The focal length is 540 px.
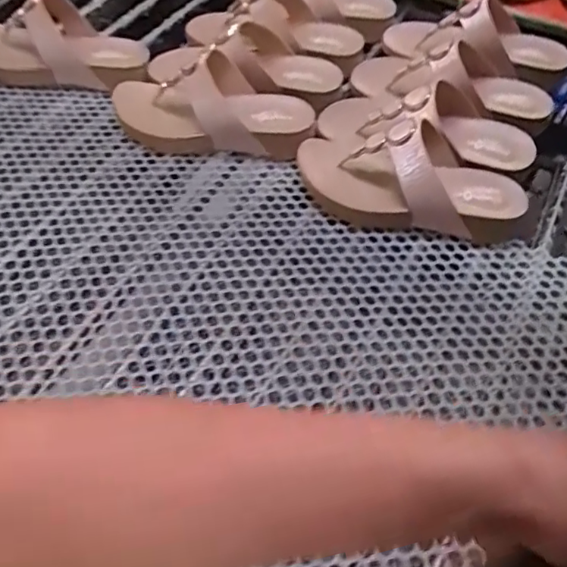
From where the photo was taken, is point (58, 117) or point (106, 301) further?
point (58, 117)

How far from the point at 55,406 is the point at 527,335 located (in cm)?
41.5

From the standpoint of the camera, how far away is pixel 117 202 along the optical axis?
22.40 inches

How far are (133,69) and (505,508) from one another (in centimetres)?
62.7

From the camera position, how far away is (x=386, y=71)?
0.67 meters

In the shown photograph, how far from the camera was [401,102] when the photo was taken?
56.8 cm

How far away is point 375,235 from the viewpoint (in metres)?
0.55

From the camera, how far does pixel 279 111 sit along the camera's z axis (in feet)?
1.94

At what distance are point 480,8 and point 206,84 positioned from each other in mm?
347

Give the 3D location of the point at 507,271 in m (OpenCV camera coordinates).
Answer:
(0.222, -0.012, 0.535)

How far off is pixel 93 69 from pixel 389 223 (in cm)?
40.0

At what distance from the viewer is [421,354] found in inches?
18.73

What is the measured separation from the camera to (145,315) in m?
0.49

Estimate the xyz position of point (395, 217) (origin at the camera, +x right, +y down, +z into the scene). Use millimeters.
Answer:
(113, -67, 544)

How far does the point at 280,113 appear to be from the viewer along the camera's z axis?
590 mm

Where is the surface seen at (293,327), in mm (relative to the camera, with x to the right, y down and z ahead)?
(9, 40, 490)

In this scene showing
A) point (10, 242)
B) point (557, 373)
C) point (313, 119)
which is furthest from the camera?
point (313, 119)

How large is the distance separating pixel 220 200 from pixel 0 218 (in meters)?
0.22

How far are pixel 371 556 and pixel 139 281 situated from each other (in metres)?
0.31

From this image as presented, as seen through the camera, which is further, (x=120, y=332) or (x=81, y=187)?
(x=81, y=187)

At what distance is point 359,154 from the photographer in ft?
1.81

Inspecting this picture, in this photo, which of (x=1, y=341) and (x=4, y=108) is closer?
(x=1, y=341)

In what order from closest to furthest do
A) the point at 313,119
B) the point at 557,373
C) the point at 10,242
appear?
the point at 557,373
the point at 10,242
the point at 313,119
